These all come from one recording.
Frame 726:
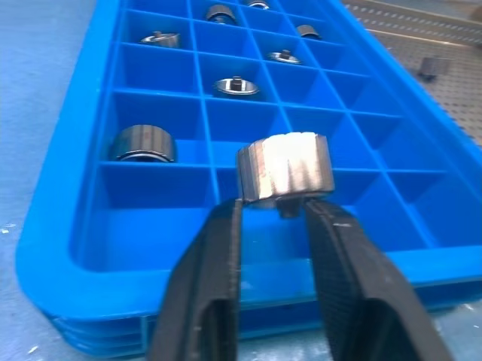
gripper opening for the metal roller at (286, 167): 32 millimeters
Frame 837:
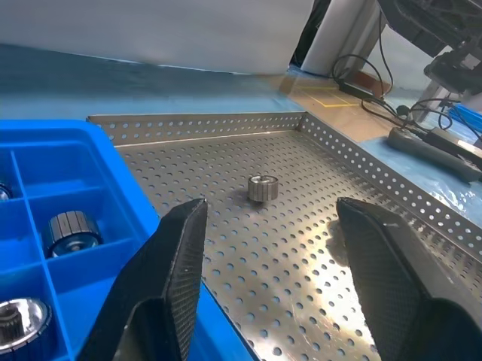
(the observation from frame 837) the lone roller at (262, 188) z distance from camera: 324 millimeters
